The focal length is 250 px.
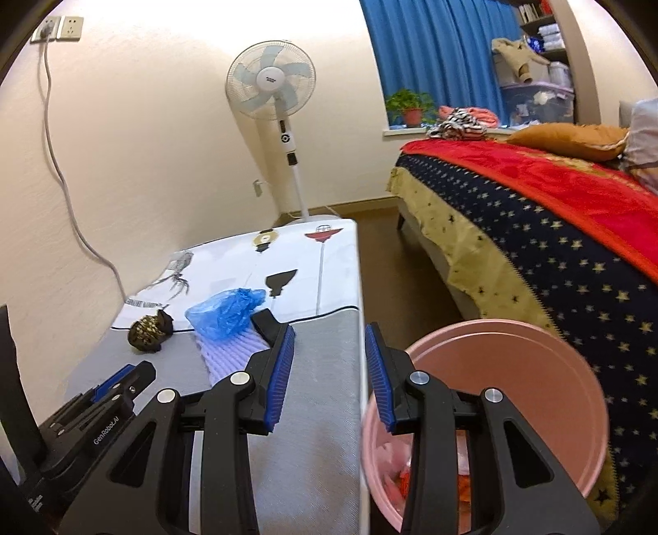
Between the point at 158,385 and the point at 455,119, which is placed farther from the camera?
the point at 455,119

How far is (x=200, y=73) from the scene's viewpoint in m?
0.691

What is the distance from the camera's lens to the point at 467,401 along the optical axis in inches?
2.64

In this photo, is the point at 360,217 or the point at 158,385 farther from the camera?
the point at 360,217

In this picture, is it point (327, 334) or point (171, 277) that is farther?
point (171, 277)

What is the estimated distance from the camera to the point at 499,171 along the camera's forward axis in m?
0.326

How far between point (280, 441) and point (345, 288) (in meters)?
0.215

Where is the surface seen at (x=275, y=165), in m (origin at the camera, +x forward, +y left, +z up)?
(1.450, 0.326, 0.650)

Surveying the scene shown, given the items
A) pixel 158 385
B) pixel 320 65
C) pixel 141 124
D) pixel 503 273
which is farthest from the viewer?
pixel 320 65

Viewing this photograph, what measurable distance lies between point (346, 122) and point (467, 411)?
60.88 inches

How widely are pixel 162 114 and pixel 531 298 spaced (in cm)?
95.0

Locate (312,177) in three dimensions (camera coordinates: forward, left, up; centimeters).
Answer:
(147.5, 9.6, 57.2)

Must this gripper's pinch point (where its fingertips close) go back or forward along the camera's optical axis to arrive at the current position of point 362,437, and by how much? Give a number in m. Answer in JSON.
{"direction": "forward", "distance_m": 0.036}

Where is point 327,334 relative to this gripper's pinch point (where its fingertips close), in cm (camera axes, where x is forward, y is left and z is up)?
(14.5, 0.2, -3.4)

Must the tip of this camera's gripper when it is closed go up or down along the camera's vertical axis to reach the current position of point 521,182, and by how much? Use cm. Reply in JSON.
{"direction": "up", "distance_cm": 16.3}

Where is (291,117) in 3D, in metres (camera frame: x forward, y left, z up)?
(1.276, 0.215, 0.892)

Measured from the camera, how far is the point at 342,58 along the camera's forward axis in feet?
3.589

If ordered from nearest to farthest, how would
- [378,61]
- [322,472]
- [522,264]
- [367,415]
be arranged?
[322,472], [367,415], [522,264], [378,61]

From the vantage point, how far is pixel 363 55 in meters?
1.079

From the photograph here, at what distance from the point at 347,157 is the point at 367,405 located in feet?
4.806

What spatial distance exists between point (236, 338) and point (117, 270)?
36.2cm

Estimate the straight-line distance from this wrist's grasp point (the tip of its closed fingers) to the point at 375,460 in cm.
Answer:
11.8

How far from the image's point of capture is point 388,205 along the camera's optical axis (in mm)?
1574

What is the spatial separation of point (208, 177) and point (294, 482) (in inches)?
36.87

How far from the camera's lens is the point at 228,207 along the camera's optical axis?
957 mm

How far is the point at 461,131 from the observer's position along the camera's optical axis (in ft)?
2.317

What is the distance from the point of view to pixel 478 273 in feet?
1.323
